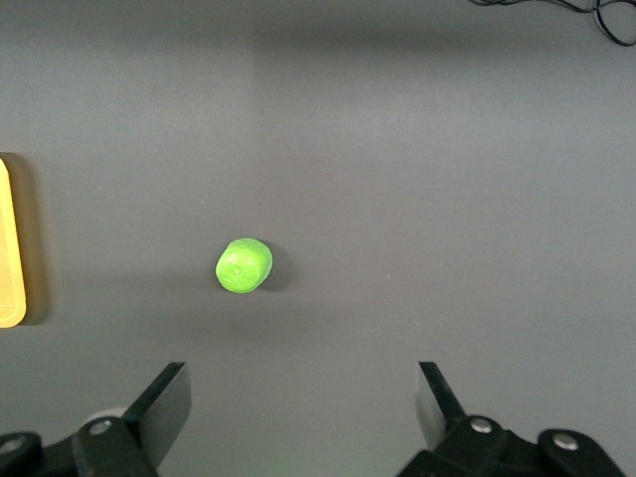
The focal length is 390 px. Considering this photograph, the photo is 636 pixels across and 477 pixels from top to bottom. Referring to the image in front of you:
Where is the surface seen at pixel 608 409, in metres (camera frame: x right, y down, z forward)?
(0.459, 0.271, 0.607)

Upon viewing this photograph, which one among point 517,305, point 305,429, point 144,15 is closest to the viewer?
point 144,15

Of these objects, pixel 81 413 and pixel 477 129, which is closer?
pixel 477 129

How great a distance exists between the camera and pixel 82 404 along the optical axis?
0.626 m

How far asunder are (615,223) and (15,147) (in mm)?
878

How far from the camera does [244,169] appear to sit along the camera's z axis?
1.807ft

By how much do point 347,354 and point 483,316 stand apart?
0.216 metres

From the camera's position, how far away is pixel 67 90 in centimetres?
53.6

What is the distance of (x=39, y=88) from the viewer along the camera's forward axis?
0.536 metres

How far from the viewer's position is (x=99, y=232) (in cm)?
57.2

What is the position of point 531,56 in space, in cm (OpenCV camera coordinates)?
(28.5, -24.9, 51.4)

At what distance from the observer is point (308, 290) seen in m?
0.582

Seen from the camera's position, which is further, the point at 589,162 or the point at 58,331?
the point at 58,331

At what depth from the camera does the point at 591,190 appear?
0.545m

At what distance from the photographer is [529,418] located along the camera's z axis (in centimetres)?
61.3

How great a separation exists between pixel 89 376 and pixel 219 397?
0.212m

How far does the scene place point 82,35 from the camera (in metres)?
0.523

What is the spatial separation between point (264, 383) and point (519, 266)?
430 mm

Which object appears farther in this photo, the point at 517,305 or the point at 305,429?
the point at 305,429

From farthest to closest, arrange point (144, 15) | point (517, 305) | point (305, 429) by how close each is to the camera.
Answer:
point (305, 429) > point (517, 305) > point (144, 15)

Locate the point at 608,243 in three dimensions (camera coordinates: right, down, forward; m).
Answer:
(0.423, 0.006, 0.559)

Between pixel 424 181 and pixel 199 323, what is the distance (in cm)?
40.2

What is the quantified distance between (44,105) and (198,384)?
0.471 metres
